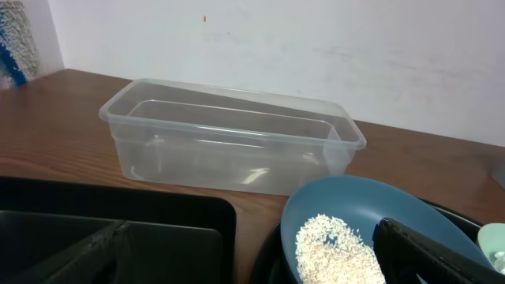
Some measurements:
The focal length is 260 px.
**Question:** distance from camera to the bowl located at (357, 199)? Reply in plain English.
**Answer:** Roughly 32.3 centimeters from the viewpoint.

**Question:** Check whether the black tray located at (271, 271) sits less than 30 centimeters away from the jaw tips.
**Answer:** yes

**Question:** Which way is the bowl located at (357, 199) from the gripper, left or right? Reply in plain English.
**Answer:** Right, as far as I can tell.

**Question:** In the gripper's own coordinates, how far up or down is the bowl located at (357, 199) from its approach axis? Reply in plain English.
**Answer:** Go 13.6 centimeters down.

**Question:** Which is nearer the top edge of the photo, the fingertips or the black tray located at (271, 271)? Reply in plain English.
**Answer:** The fingertips are closer to the top edge than the black tray located at (271, 271).

